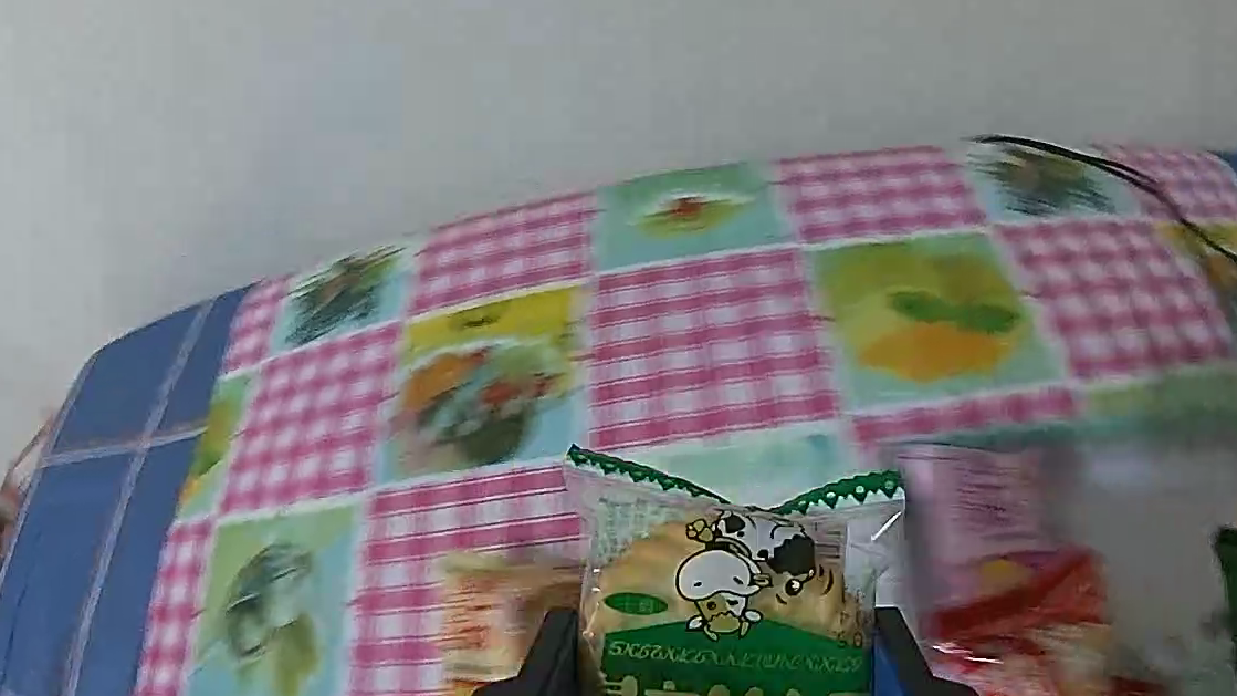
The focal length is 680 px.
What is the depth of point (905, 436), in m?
0.302
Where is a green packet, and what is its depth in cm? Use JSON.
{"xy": [723, 621], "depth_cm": 10.0}
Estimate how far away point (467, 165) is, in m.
0.408
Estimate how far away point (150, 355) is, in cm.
43.5
